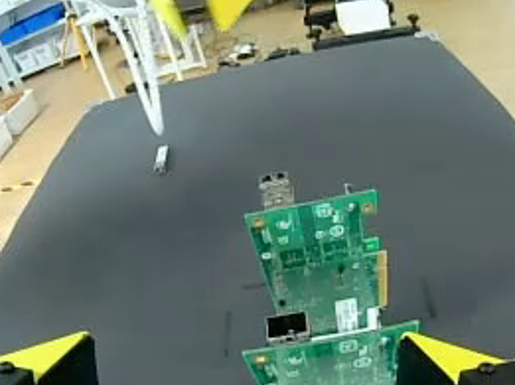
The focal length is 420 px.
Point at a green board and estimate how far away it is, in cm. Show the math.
Position in the image: (324, 271)
Endpoints: (266, 278), (386, 255)
Size in the image = √((386 - 266)² + (278 - 255)²) = 122 px
True size ≈ 6.8 cm
Depth = focal length · true size / size in the image = 420 · 6.8 / 122 = 23.4 cm
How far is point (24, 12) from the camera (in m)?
3.458
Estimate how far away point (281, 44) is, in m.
2.736
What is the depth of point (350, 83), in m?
0.594
